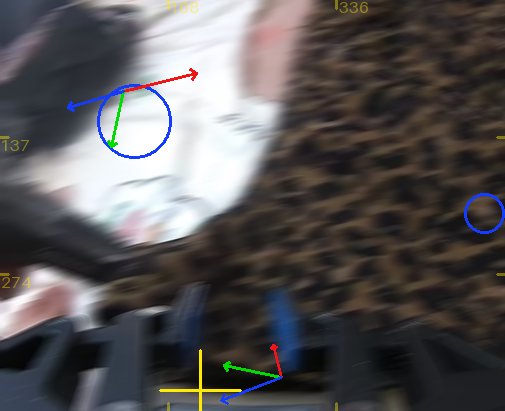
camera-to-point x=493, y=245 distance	21.5 centimeters
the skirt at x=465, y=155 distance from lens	24.3 centimeters
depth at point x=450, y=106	26.3 centimeters
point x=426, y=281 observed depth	22.4 centimeters
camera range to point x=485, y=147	23.4 centimeters
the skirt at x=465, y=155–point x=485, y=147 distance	1.5 centimeters
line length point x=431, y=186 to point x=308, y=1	30.2 centimeters
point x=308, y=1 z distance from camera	43.8 centimeters
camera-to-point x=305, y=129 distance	31.4 centimeters
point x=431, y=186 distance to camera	24.8 centimeters
